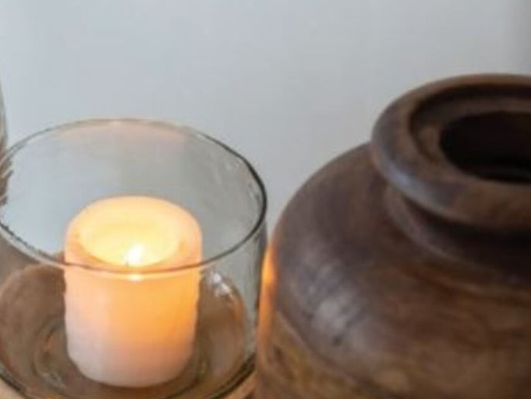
Query: Say which is more distant from the camera: the point at [385, 270] or the point at [399, 22]. Tell me briefly.
Result: I'd go with the point at [399, 22].
Query: What depth would a depth sensor at the camera report for the short glass lantern @ [121, 298]? Tell me briefly.
Result: 5.0 feet.
Query: At what distance from the camera does the lit pillar candle @ [131, 290] appear? Tell me briefly.
Result: Close to 5.0 feet.
